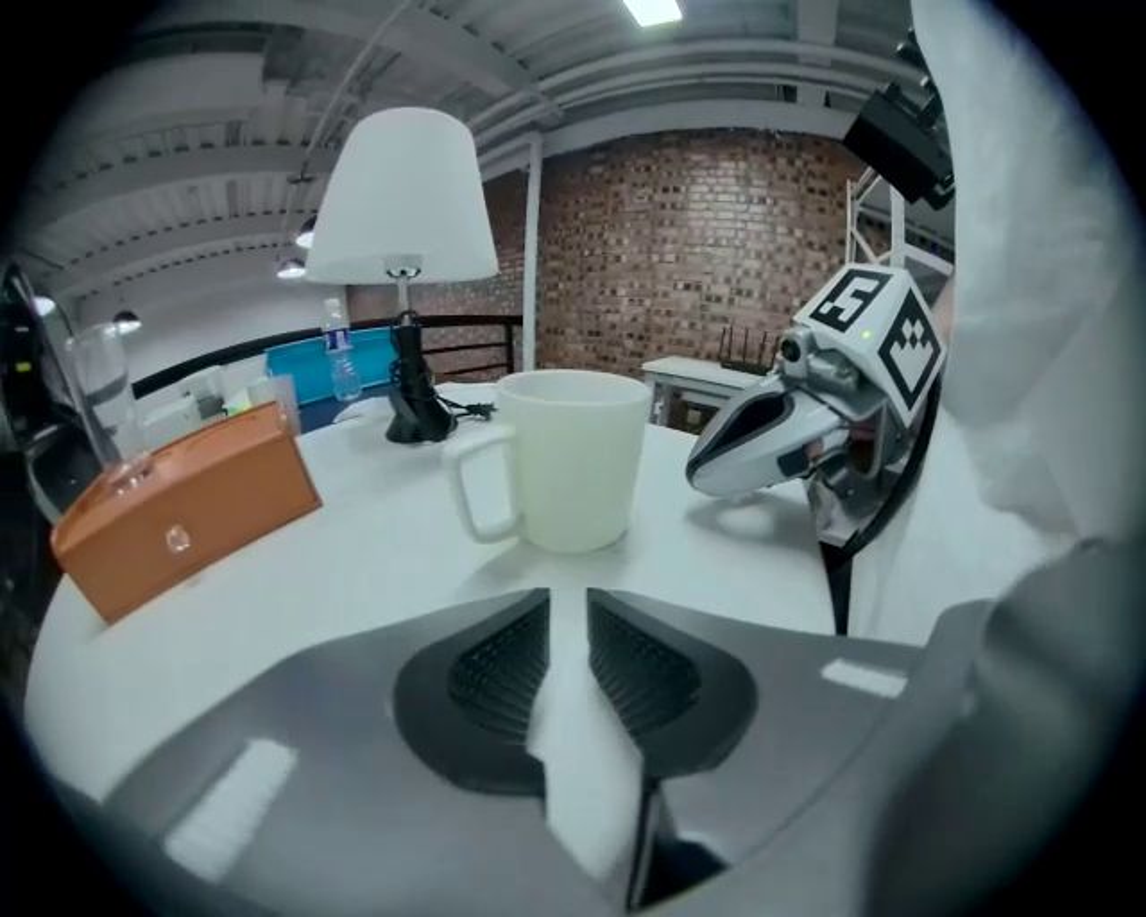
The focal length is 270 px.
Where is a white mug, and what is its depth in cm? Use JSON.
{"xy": [566, 428], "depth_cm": 12.1}
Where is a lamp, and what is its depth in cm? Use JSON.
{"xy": [439, 233], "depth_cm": 18.4}
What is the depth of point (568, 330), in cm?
206.7
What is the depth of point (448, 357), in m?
2.791
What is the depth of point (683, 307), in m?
1.557
